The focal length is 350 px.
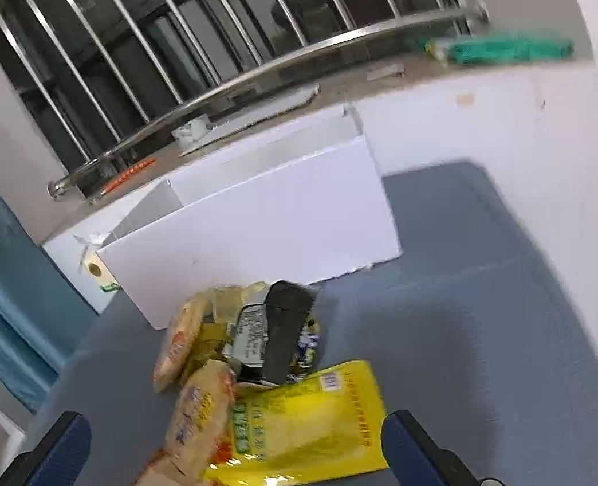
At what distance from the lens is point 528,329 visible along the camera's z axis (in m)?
0.207

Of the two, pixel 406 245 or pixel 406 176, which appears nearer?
pixel 406 245

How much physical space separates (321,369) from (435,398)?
0.089 meters

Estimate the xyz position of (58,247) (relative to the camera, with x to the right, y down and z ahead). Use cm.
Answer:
(-51.7, -1.2, 64.1)

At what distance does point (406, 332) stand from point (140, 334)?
11.90 inches

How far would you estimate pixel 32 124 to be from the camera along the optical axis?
0.769 meters

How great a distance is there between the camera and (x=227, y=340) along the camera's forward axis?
27.2 cm

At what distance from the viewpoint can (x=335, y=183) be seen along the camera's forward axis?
288mm

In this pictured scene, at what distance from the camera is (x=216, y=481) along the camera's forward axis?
165mm

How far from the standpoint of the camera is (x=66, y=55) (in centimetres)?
79.5

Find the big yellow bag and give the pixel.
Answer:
(308, 427)

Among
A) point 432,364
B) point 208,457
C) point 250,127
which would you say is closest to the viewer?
point 208,457

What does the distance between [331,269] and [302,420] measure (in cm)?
16.2

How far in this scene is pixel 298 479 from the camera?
0.167 meters

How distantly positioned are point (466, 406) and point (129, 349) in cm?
35.2

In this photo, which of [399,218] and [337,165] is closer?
[337,165]

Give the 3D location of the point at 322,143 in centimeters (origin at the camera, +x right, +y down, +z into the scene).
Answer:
(3.4, -13.4, 46.3)

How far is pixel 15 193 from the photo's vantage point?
66.7 cm
